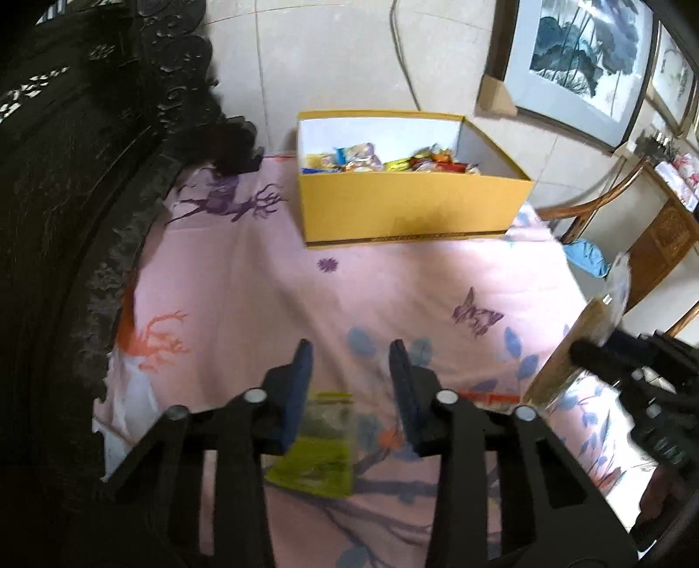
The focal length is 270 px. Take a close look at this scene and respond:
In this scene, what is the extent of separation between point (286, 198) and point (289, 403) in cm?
40.5

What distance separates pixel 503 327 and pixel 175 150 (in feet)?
2.046

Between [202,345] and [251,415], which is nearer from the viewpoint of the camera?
[251,415]

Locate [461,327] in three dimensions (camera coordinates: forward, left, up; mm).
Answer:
(300, -136, -58)

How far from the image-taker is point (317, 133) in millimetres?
436

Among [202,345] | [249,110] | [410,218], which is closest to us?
[202,345]

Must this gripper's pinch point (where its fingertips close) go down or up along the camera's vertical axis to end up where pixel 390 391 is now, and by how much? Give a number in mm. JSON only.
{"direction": "down", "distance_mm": 80}

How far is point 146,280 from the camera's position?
314mm

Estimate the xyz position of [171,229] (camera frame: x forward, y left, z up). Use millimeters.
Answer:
(388, 305, 86)

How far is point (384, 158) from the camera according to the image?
1.619 ft

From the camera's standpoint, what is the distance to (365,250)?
1.197 feet

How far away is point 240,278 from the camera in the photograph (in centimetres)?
33.3

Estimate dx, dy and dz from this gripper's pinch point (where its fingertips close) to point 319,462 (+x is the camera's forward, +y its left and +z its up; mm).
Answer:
(72, 26, -131)

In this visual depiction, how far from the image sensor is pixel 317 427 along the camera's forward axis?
0.761ft

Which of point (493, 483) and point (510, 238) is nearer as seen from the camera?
point (493, 483)

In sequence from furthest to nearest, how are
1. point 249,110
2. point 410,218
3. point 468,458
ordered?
point 249,110 → point 410,218 → point 468,458

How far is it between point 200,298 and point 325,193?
0.206 metres

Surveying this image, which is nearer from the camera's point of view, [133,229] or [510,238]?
[133,229]

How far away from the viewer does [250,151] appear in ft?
1.500

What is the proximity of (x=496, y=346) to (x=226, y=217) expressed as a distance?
0.436 meters

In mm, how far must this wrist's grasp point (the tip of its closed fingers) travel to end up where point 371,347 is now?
161

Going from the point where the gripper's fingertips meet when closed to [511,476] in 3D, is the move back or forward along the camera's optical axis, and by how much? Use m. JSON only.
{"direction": "back", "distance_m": 0.084}

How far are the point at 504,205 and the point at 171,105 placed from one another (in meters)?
0.586

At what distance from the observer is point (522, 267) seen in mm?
355

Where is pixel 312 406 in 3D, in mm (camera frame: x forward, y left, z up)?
(245, 36, -125)

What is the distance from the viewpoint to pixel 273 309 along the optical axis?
30.9 centimetres

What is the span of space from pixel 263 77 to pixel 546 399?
61.9 centimetres
